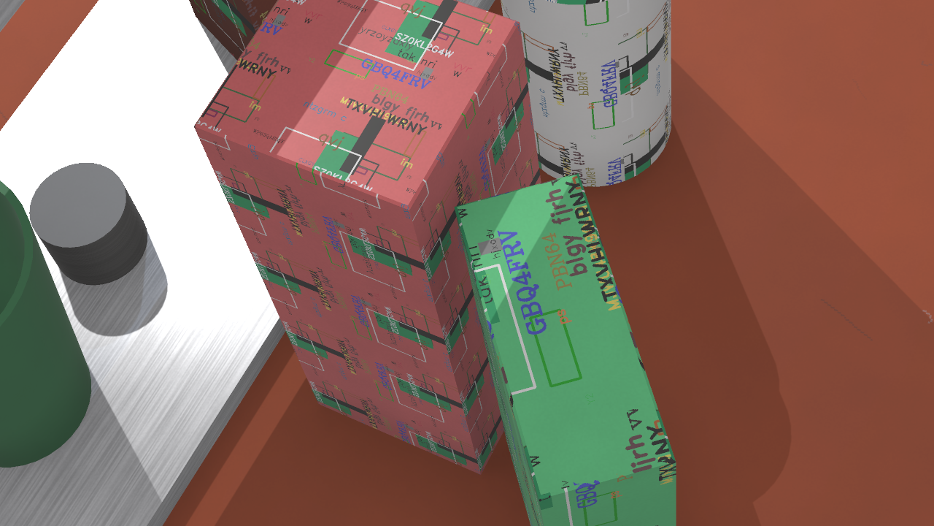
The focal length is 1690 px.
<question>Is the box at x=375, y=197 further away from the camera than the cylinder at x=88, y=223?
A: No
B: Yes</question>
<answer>A</answer>
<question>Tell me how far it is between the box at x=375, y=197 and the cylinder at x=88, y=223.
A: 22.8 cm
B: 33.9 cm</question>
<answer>A</answer>
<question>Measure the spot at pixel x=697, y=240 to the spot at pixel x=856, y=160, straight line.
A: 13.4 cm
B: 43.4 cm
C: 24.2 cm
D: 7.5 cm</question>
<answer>D</answer>
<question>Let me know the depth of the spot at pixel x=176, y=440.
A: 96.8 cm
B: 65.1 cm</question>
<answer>B</answer>
